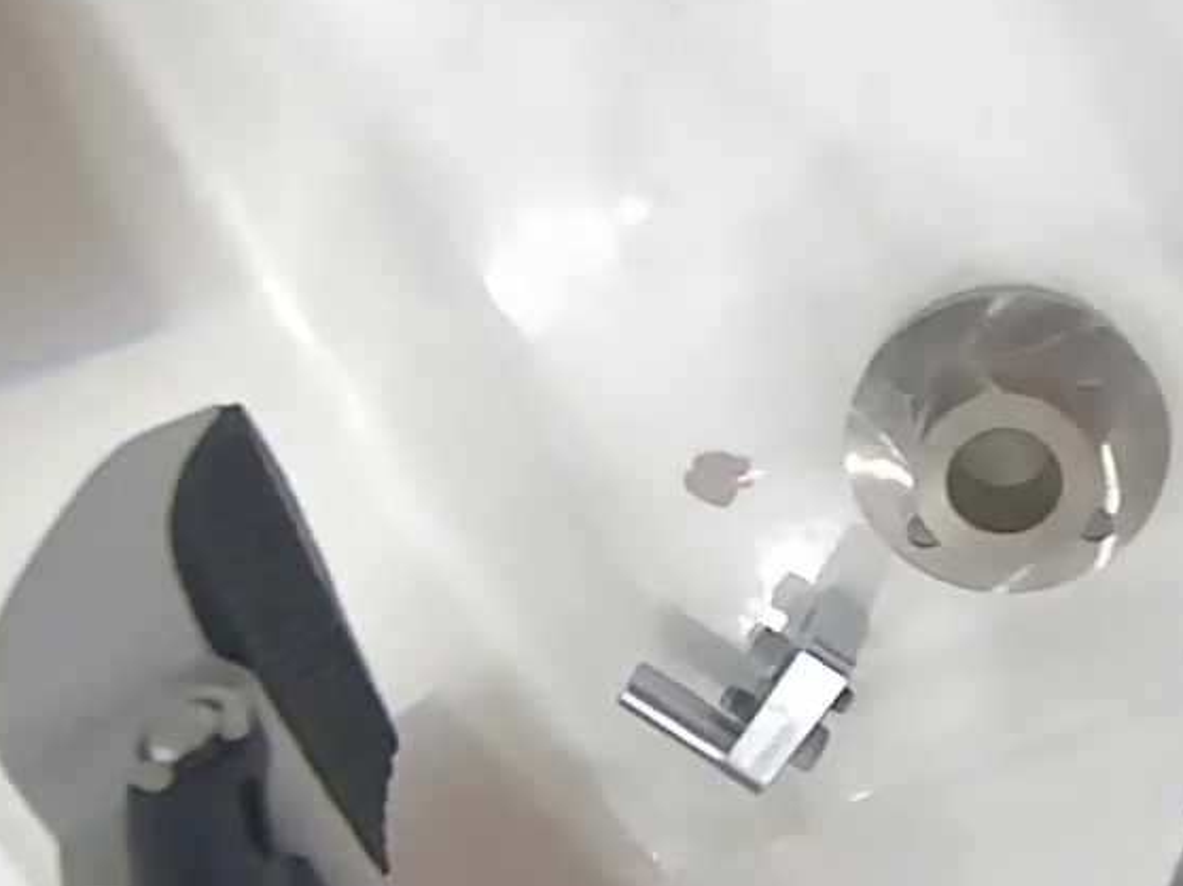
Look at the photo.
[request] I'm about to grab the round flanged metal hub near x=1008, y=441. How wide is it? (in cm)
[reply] 5.4 centimetres
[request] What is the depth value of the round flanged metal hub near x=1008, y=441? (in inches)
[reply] 6.9 inches
